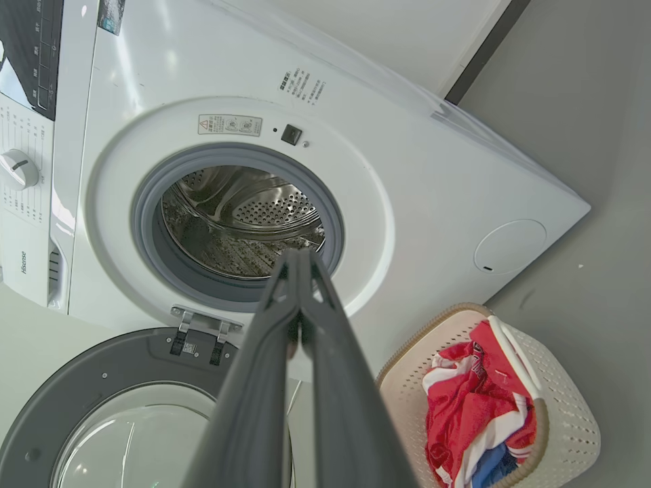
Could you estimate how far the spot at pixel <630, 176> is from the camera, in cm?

About 52.3 cm

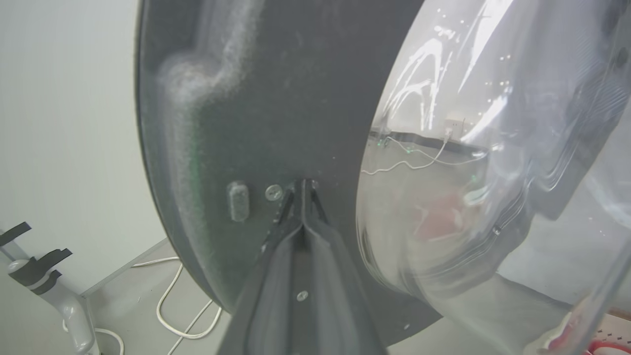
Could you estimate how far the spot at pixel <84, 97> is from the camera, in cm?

About 55.2 cm

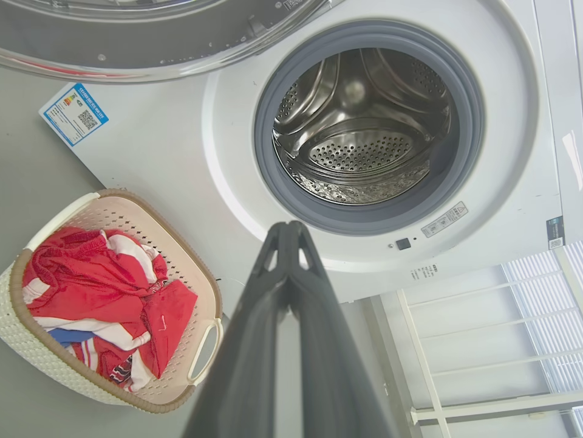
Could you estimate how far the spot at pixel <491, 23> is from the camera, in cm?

About 33.4 cm

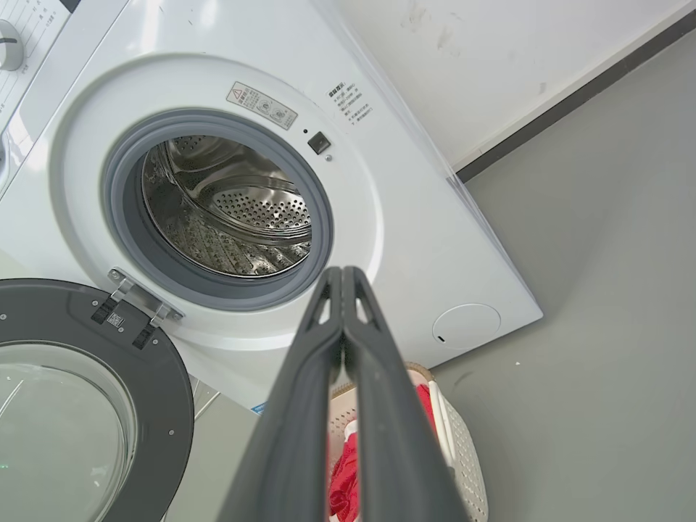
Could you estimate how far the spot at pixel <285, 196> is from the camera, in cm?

About 90.6 cm

